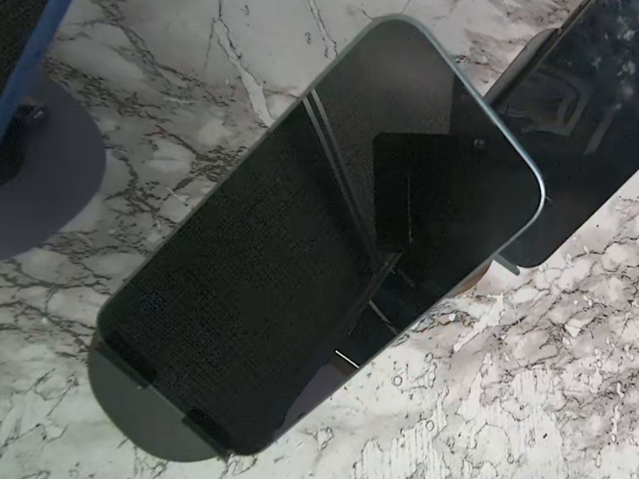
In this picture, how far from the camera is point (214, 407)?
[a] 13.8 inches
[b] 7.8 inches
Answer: b
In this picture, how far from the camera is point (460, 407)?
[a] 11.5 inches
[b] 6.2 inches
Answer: a
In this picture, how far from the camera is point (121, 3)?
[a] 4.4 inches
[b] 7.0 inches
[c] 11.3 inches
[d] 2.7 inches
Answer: c
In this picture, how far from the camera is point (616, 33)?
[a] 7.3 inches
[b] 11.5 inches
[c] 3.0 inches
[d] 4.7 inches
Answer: a
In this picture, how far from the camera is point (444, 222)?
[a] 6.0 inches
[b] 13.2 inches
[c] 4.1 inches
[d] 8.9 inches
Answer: a
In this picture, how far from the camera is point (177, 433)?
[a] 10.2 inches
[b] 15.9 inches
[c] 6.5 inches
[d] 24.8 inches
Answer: a
